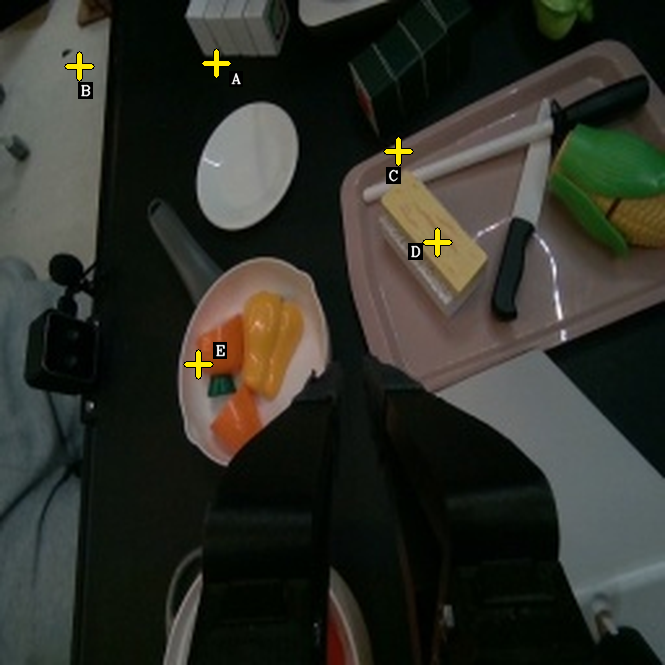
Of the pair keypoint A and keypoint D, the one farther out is keypoint A.
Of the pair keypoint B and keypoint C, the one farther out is keypoint B.
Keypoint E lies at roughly 33.9 cm from the camera.
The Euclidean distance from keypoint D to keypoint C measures 8.8 cm.
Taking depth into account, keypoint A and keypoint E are 27.6 cm apart.
